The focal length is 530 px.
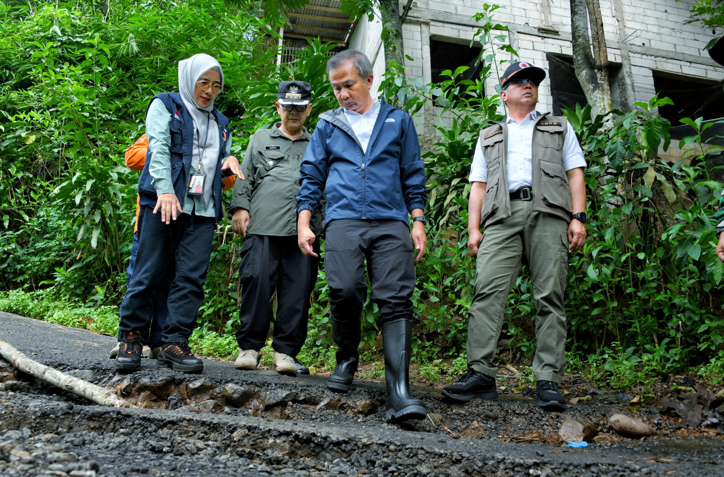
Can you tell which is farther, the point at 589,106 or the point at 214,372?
the point at 589,106

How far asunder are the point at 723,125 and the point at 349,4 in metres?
5.65

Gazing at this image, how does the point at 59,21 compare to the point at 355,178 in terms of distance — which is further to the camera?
the point at 59,21

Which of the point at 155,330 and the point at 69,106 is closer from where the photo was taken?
the point at 155,330

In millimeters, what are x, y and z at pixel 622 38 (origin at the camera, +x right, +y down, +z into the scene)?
(4917, -3780, 10055)

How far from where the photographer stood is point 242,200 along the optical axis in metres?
3.52

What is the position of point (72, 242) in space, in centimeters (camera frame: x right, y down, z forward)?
(-370, 5, 679)

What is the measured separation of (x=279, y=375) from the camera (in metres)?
3.15

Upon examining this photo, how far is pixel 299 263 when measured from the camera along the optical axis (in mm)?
3432

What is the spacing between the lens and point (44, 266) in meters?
7.26

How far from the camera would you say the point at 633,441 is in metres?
2.49

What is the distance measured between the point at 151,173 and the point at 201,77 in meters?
0.66

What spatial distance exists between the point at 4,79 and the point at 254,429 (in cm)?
960

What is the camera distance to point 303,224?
2.87 metres

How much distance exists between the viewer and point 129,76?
29.9ft

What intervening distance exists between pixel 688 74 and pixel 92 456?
12004mm

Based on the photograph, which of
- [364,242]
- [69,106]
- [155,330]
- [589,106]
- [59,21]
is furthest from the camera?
[59,21]

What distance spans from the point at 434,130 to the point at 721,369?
20.0 ft

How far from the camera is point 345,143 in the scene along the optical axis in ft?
9.48

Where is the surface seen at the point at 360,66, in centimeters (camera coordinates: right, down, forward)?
(-1, -93, 286)

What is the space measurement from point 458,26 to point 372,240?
7.71 meters

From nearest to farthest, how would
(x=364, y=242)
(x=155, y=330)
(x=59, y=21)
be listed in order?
(x=364, y=242) < (x=155, y=330) < (x=59, y=21)

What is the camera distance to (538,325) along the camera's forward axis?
2.95m
